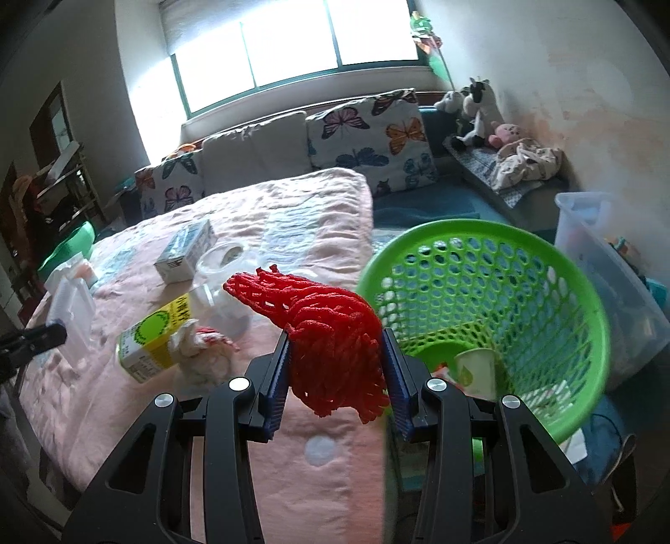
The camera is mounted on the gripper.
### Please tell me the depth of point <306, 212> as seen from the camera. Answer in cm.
42.0 cm.

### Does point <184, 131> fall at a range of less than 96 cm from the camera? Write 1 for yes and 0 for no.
0

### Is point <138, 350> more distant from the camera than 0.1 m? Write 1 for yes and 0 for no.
1

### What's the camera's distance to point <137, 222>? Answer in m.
1.343 m.

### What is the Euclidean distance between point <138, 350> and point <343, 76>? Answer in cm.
200.6 cm.

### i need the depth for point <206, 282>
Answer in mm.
263 mm.

